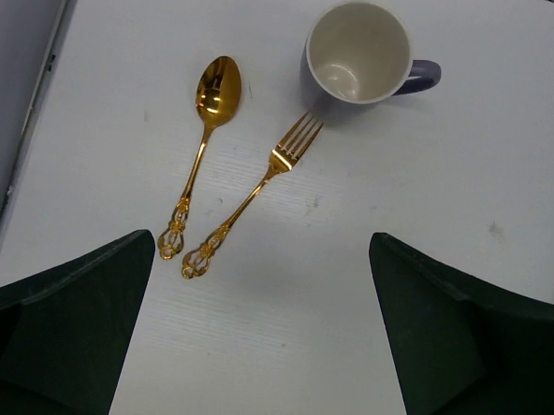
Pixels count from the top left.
> If the items were numbered upward starting from the bottom of the picture, which of the purple mug at pixel <358, 50> or the gold spoon at pixel <199, 158> gets the smaller number?
the gold spoon
> From the wrist camera's view, if the gripper slides right, is it moving away from or toward the purple mug at pixel <358, 50>?
toward
> Would pushing the purple mug at pixel <358, 50> away from the gold fork at pixel <255, 186> send it rightward in this image?
yes
